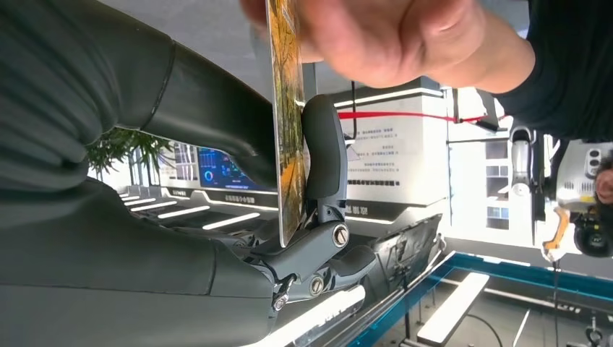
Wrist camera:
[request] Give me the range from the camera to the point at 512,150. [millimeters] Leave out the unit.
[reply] 1753
